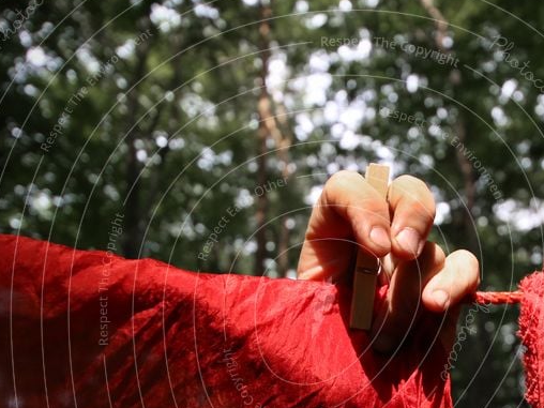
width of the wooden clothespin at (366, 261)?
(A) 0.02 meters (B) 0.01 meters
B
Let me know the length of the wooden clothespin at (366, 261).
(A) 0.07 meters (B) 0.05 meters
A
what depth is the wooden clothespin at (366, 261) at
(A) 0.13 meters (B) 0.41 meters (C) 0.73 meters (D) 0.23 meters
B
